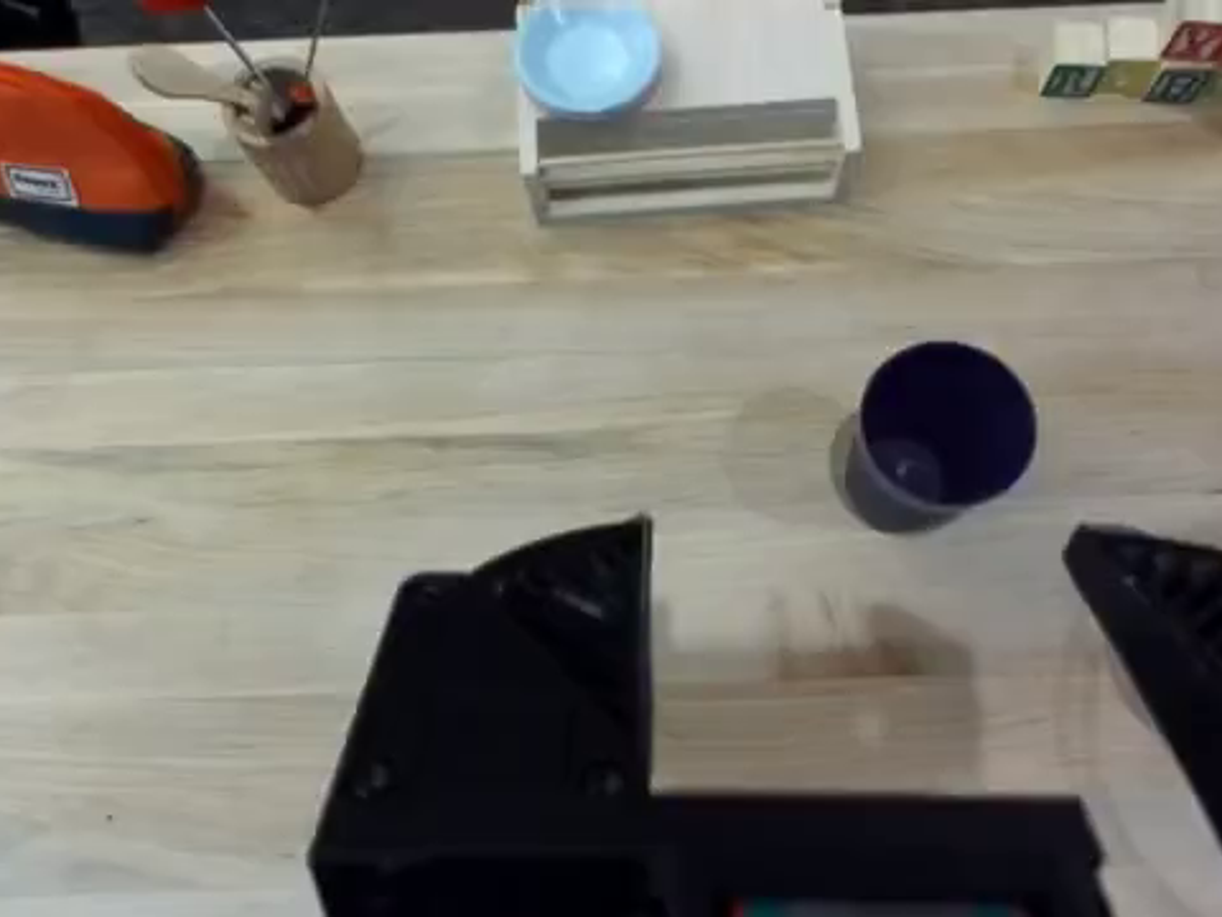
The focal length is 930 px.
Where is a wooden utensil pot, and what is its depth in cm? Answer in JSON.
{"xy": [304, 141], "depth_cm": 50.9}
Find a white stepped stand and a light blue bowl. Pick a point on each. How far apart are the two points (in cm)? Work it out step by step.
White stepped stand: at (688, 128), depth ~ 51.7 cm
Light blue bowl: at (589, 52), depth ~ 50.3 cm
Difference in the image plane ~ 6.5 cm
Depth difference = 51.7 - 50.3 = 1.4 cm
Total distance = sqrt(difference in the image plane**2 + depth difference**2) = sqrt(6.5**2 + 1.4**2) = 6.6 cm
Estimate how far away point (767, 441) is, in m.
0.51
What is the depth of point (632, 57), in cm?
49.9
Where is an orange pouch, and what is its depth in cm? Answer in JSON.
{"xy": [1, 154], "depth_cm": 50.3}
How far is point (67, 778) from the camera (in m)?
0.47
